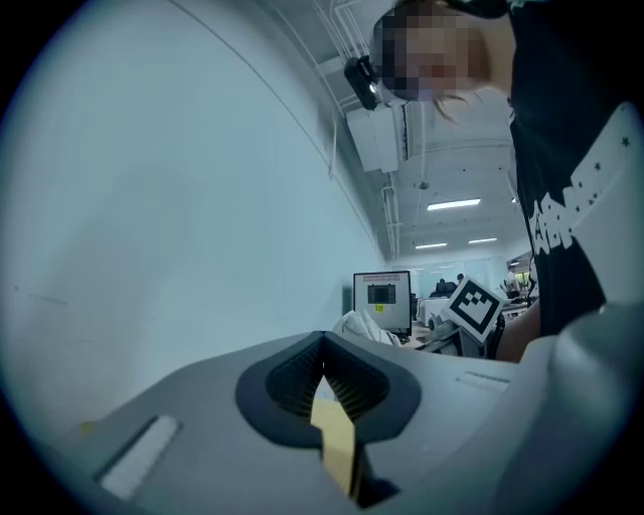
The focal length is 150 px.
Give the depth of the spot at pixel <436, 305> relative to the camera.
~1151 millimetres.

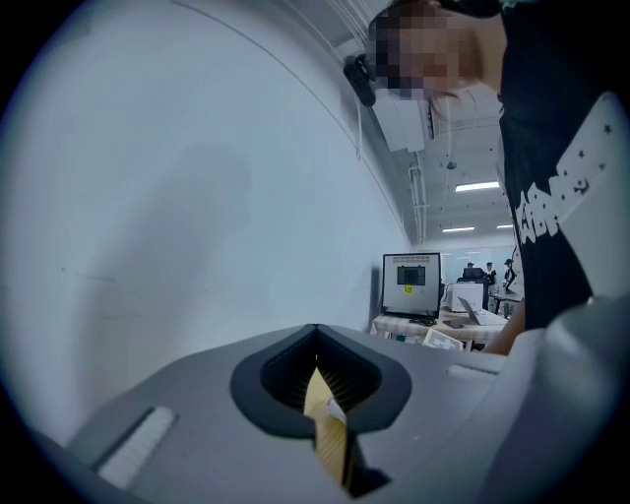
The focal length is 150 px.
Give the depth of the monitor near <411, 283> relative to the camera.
~942 millimetres.

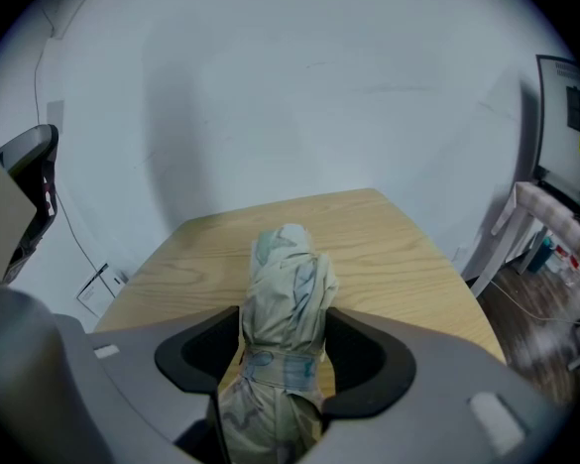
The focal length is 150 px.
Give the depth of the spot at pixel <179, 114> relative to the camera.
~272 millimetres.

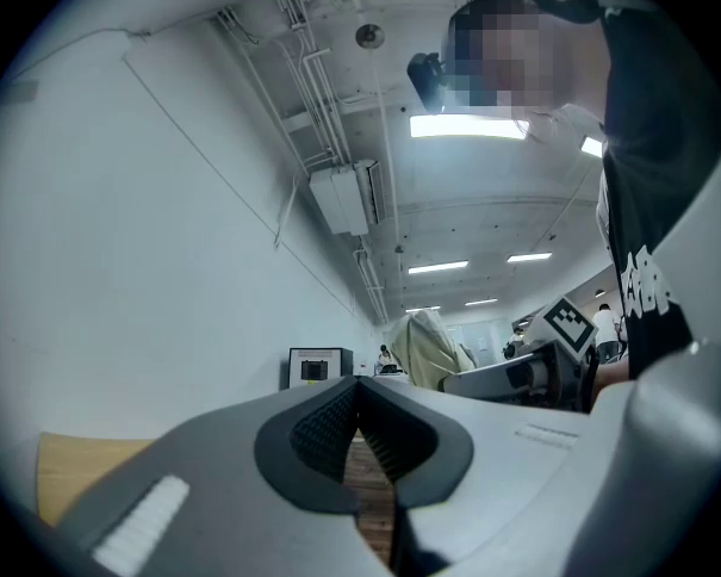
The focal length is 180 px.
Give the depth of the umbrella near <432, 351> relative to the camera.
~193 millimetres.

